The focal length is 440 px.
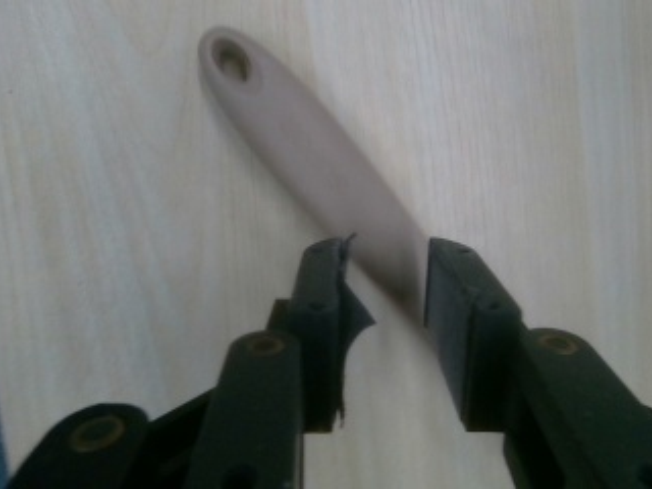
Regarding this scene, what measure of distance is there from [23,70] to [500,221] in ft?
0.500

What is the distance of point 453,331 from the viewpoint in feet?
0.271

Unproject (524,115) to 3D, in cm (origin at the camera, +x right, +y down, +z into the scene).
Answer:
(6.3, -4.1, 13.8)

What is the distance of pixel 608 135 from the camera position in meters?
0.139

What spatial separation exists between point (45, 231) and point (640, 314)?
0.197m

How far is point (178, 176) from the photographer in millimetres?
138

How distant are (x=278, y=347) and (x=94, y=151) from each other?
0.334ft

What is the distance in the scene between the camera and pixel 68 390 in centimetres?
14.6

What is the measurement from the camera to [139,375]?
14.6 cm

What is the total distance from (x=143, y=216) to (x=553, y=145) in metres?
0.132

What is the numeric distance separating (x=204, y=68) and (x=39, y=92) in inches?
1.98

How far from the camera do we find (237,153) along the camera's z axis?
13.8 centimetres

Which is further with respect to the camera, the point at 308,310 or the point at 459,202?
the point at 459,202

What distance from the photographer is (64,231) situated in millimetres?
140

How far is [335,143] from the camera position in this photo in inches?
5.17

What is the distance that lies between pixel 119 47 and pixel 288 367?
11.7cm

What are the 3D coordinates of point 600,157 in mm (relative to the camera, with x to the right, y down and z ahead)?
(90, -28, 140)

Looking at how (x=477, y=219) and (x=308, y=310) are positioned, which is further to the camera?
(x=477, y=219)

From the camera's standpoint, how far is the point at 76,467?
0.052m

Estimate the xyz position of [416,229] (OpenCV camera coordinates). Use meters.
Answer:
(0.029, -0.005, 0.139)

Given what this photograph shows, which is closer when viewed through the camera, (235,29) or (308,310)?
(308,310)
